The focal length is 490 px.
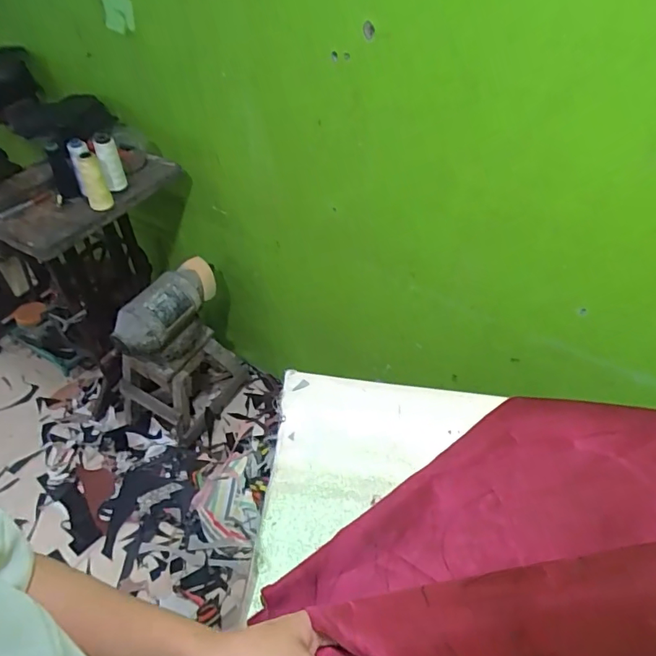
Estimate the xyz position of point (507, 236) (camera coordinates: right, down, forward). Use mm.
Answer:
(334, -169, 913)

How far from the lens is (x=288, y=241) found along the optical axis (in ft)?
3.870

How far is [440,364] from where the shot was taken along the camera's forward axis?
115.9cm

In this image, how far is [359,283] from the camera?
113.4cm

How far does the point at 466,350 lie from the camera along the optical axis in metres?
1.100

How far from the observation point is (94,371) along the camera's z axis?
1.571m

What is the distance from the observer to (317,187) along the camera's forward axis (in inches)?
39.68

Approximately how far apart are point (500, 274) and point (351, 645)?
78.5 cm

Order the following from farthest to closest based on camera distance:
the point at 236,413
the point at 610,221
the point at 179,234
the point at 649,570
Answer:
the point at 236,413
the point at 179,234
the point at 610,221
the point at 649,570

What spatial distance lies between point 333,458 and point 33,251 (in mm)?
684

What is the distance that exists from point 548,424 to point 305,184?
65.3 cm

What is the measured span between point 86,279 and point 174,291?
1.540ft

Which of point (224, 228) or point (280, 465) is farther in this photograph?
point (224, 228)

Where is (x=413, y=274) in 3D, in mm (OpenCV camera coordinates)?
(184, -115, 1054)

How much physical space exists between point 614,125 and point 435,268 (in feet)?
1.366

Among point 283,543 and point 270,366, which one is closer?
point 283,543

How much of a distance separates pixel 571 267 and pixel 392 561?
1.970 ft

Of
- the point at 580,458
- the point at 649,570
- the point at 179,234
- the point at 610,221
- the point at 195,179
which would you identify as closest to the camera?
the point at 649,570

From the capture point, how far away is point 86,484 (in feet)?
4.509

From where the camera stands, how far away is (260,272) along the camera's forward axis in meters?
1.326

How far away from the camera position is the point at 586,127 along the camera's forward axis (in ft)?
2.308

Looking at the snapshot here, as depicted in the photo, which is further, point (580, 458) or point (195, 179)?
point (195, 179)

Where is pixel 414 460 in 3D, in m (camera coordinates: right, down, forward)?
(0.112, 0.172, 0.636)
